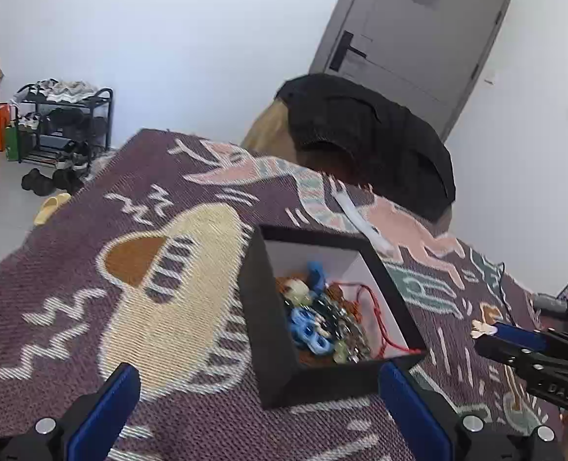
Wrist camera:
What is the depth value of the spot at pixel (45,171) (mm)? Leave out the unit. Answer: 1368
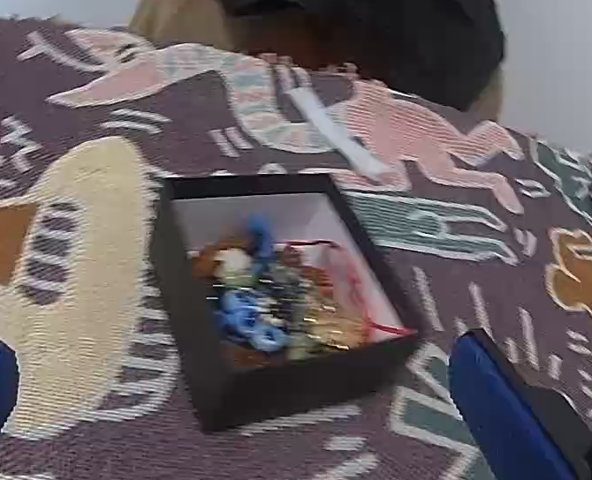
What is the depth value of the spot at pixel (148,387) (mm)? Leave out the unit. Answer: 253
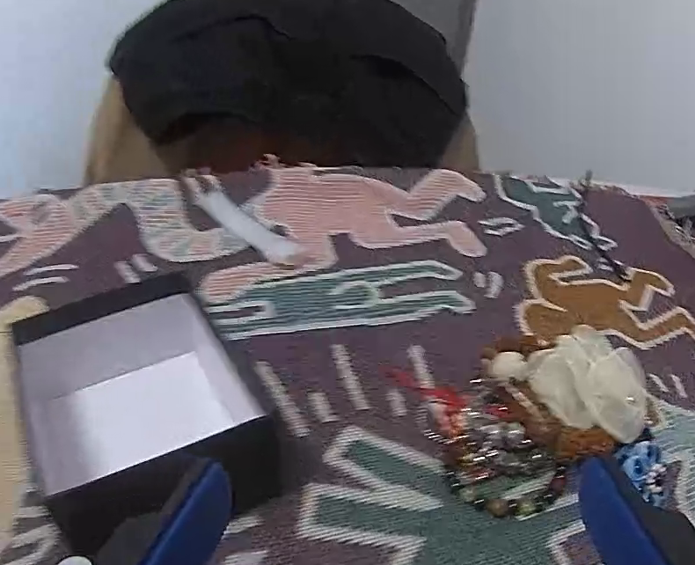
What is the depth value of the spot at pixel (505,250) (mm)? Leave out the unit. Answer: 457
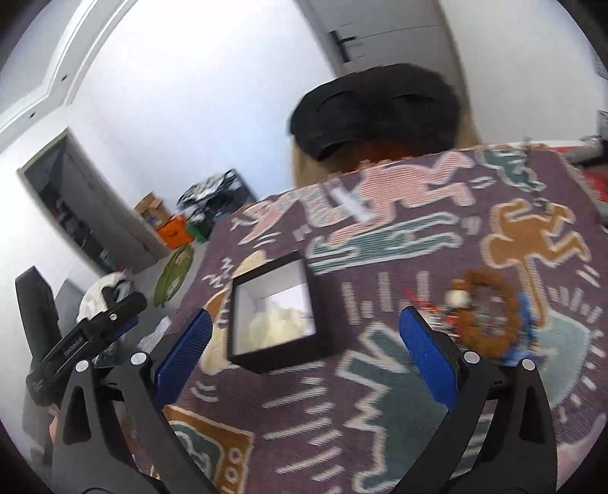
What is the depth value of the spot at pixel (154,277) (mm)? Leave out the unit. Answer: 2323
